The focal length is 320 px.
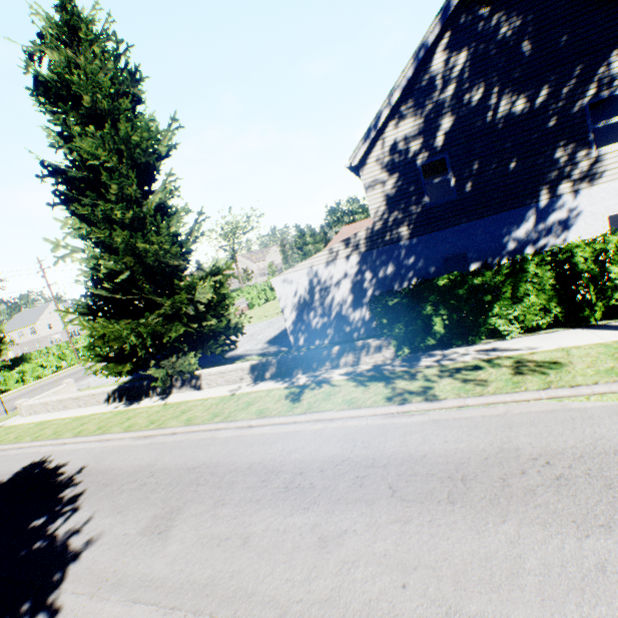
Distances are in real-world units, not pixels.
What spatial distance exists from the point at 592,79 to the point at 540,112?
4.79 feet

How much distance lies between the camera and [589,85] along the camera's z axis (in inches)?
385

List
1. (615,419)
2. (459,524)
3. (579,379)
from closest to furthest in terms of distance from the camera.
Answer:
(459,524), (615,419), (579,379)

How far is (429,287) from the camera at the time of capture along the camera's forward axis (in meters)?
9.79

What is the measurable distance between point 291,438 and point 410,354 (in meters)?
4.76

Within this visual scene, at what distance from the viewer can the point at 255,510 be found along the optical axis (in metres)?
5.54

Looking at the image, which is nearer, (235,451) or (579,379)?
(579,379)

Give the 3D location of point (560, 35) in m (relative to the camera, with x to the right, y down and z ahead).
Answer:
(7.66, -8.34, 9.71)

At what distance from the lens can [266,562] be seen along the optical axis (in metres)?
4.50

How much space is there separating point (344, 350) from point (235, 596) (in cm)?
711

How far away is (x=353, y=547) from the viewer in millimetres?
4345

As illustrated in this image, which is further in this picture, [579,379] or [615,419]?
[579,379]

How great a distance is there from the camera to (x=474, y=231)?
11689 millimetres

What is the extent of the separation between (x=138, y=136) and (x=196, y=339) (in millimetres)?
8192

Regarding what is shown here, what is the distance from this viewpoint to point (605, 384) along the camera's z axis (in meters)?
6.00

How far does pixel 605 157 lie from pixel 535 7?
509 centimetres

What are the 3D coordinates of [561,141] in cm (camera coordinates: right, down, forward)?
(812, -539, 1031)

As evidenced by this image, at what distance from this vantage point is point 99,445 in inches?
415

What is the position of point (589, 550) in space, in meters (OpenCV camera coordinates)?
(3.02, 2.60, 3.52)

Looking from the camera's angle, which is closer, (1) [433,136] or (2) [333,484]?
(2) [333,484]

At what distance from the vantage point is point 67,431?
12.6 m

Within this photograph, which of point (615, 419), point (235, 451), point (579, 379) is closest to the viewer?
point (615, 419)

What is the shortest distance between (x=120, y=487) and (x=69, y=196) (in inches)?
408
